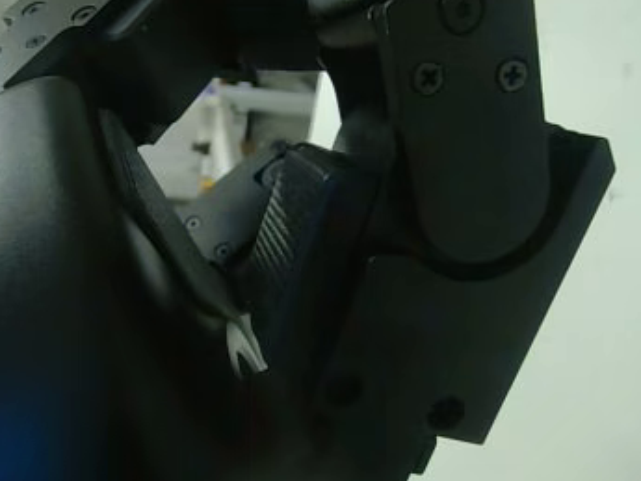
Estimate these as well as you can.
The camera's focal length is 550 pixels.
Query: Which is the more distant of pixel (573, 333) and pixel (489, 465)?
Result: pixel (489, 465)
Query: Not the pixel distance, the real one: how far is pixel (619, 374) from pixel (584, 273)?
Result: 4 cm
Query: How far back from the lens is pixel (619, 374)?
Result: 20 cm
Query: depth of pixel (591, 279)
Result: 21 cm
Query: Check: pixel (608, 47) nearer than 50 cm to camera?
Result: yes
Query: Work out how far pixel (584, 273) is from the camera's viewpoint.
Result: 22 cm
